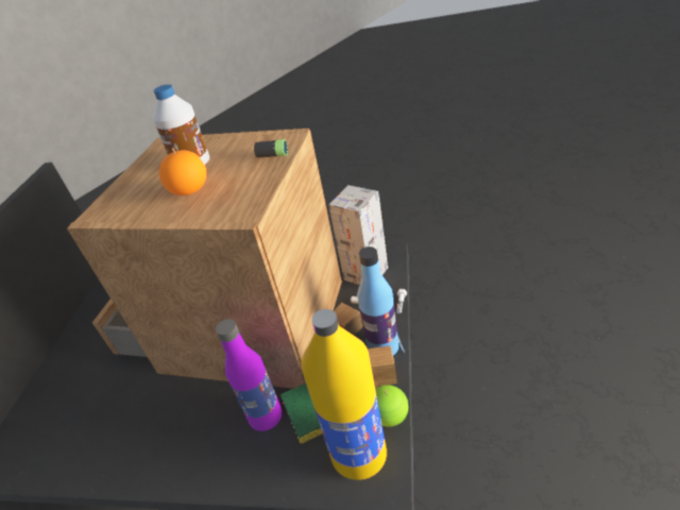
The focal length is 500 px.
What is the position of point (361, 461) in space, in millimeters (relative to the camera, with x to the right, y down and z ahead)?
(31, 299, 718)

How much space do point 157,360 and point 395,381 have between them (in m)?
0.453

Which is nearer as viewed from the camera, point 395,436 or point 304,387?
point 395,436

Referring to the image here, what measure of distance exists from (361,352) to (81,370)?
2.280 ft

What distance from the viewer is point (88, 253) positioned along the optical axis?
76.8 centimetres

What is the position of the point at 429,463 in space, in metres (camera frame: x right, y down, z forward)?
(0.258, 0.605, 1.450)

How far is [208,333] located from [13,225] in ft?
1.674

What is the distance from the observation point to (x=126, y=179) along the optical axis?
2.746ft

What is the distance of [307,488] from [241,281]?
33.1 centimetres

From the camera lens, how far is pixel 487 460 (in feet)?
4.706

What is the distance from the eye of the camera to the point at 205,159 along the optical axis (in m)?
0.832

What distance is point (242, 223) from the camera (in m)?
0.674

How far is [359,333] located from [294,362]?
178 mm

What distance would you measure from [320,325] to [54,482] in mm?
602

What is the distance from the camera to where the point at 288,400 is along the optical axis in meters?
0.849

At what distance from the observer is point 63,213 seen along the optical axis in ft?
3.720

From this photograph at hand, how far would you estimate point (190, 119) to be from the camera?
0.786 metres

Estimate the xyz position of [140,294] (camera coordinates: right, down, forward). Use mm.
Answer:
(-333, 67, 810)

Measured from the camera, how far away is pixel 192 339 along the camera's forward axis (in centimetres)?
86.3
